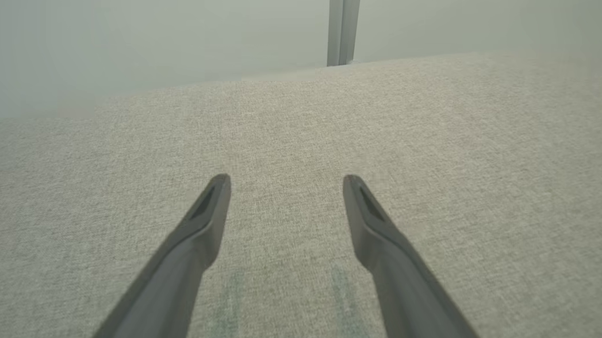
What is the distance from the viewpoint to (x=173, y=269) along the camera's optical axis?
0.220 ft

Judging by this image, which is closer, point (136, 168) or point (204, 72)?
point (136, 168)

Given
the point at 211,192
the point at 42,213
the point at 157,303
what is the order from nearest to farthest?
the point at 157,303 → the point at 211,192 → the point at 42,213

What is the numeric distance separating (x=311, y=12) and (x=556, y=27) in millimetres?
696

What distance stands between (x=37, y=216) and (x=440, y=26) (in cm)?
83.1

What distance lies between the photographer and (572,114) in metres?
0.241

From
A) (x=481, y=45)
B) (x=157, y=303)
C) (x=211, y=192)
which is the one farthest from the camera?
(x=481, y=45)

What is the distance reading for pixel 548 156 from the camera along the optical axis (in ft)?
0.647

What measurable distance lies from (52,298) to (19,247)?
4.8cm

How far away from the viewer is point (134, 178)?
18.3 centimetres

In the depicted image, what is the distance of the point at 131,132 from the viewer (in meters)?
0.228

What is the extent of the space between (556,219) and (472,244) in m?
0.055

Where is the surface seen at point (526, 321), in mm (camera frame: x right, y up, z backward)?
(95, -64, -120)

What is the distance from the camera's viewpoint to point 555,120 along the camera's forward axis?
0.233m

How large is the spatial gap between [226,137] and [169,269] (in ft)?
0.529

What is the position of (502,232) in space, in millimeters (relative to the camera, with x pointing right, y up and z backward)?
(105, -33, -152)

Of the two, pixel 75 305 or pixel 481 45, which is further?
pixel 481 45

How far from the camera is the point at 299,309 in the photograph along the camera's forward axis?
0.122 meters

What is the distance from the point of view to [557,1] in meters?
0.731

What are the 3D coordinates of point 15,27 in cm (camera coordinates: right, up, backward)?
(-52.9, 26.4, -45.4)

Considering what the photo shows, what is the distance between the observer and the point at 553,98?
26.3cm

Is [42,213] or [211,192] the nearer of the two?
[211,192]

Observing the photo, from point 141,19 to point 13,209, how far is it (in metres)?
0.489
